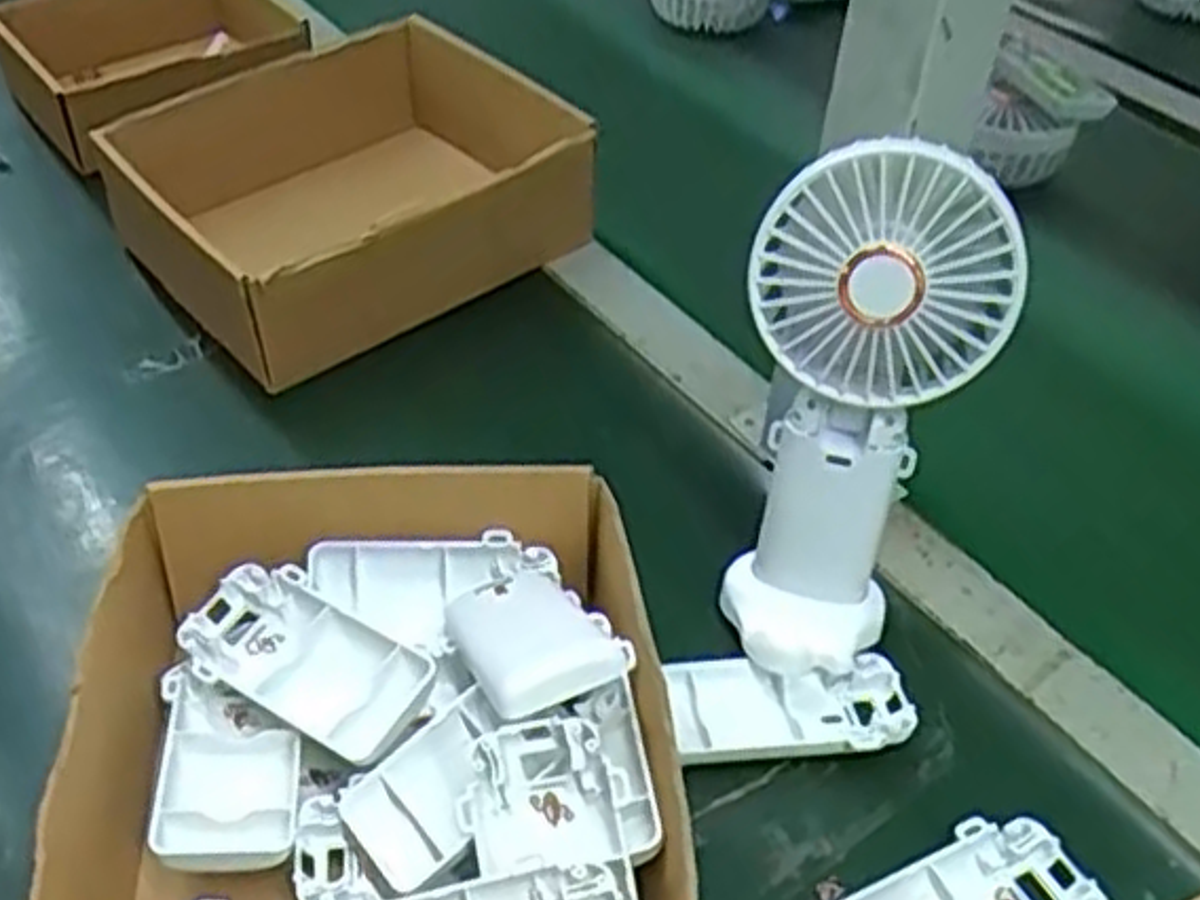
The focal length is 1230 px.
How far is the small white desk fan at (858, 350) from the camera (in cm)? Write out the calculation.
Edges: (968, 157), (748, 659)
True span ≈ 19.4 cm
Apparent span = sqrt((968 - 748)^2 + (659 - 157)^2) = 548 px
Depth = focal length * true span / apparent span = 1230 * 19.4 / 548 = 43.5 cm
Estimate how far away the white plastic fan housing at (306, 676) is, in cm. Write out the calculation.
Edges: (206, 601), (410, 722)
True span ≈ 8.5 cm
Apparent span = sqrt((410 - 206)^2 + (722 - 601)^2) = 237 px
Depth = focal length * true span / apparent span = 1230 * 8.5 / 237 = 44.1 cm
